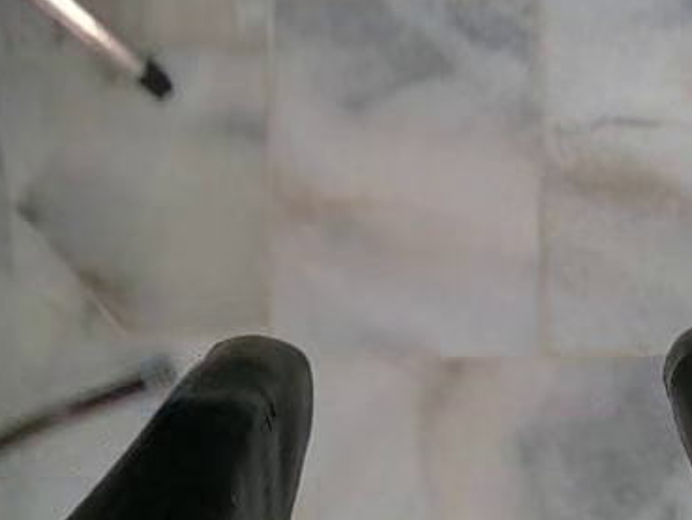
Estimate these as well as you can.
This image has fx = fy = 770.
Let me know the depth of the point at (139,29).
roughly 88.5 cm

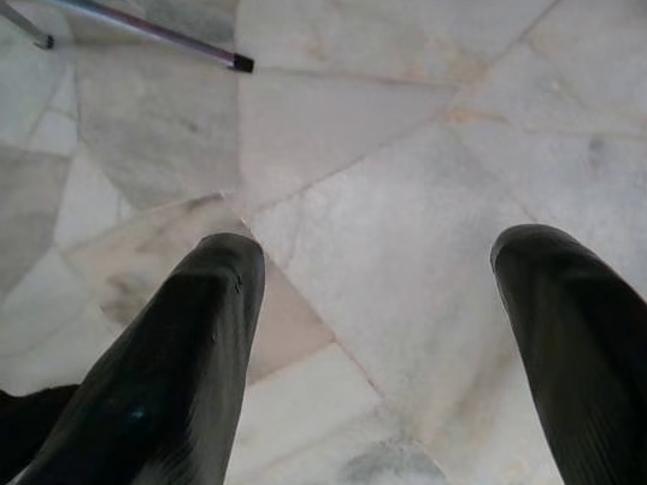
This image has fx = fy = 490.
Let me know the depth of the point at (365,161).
roughly 71.0 cm

